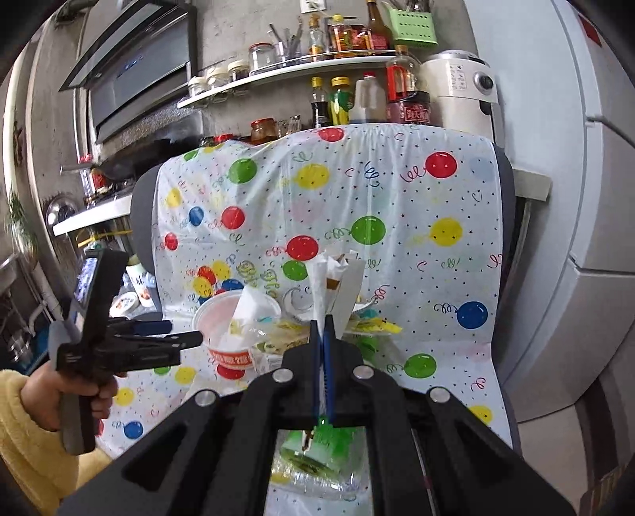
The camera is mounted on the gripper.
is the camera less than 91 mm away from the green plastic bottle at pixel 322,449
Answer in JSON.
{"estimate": false}
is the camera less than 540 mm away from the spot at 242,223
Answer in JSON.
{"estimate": true}
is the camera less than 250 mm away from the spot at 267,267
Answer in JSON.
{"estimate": false}
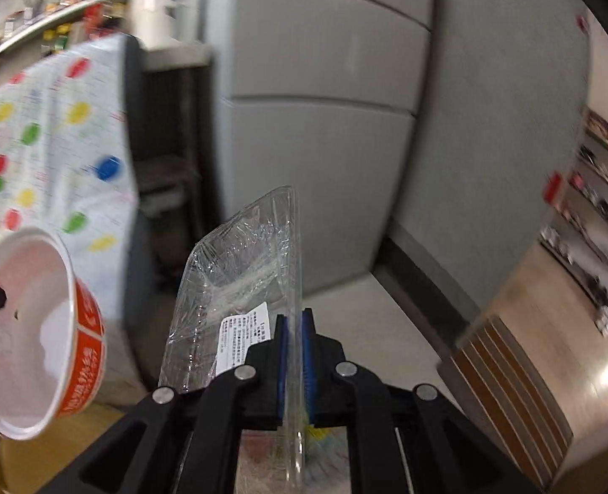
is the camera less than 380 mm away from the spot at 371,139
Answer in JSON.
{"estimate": false}
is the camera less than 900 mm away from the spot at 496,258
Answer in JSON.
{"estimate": true}
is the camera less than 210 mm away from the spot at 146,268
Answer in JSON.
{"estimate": false}
